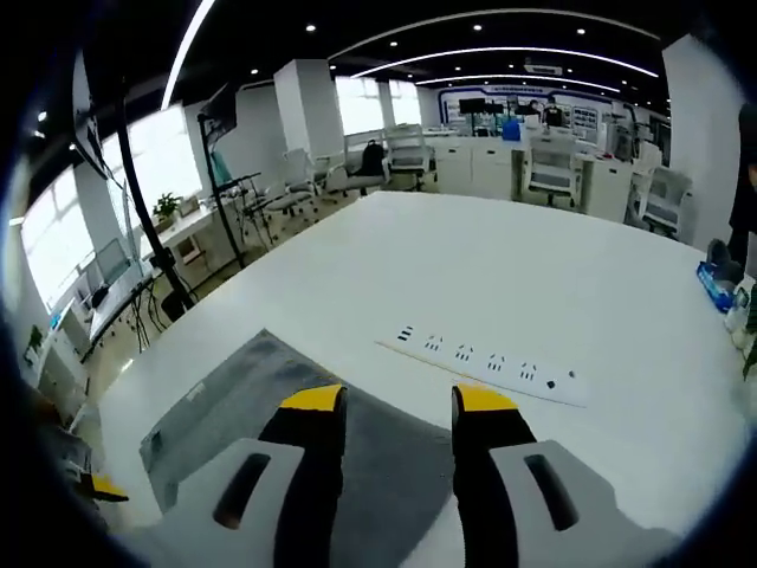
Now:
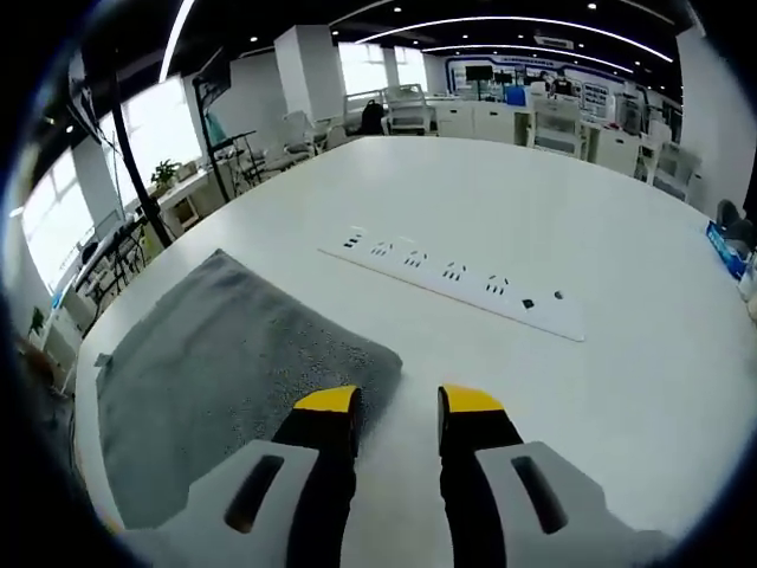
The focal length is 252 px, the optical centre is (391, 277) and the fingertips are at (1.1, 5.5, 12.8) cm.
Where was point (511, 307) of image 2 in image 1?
[537, 388]
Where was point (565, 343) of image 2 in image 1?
[574, 410]
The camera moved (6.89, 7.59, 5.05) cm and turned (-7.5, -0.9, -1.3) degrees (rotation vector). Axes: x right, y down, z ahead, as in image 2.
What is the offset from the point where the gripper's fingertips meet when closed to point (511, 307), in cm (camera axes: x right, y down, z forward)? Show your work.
In image 1: (537, 388)
Lens distortion: too large to triangulate
Depth by eye ≈ 19.3 cm
Right of the camera ≈ 10.1 cm
Down from the camera ≈ 2.5 cm
Offset = (right, down, depth) − fingertips = (10.1, 2.5, 19.3) − (1.1, 5.5, 12.8) = (9.0, -3.0, 6.5) cm
Would the fingertips close on that exact spot? no
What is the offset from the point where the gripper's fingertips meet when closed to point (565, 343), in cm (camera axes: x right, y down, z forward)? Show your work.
In image 1: (574, 410)
Lens distortion: too large to triangulate
Depth by eye ≈ 15.5 cm
Right of the camera ≈ 13.5 cm
Down from the camera ≈ 5.1 cm
Offset = (right, down, depth) − fingertips = (13.5, 5.1, 15.5) − (1.1, 5.5, 12.8) = (12.4, -0.4, 2.7) cm
Would the fingertips close on that exact spot? no
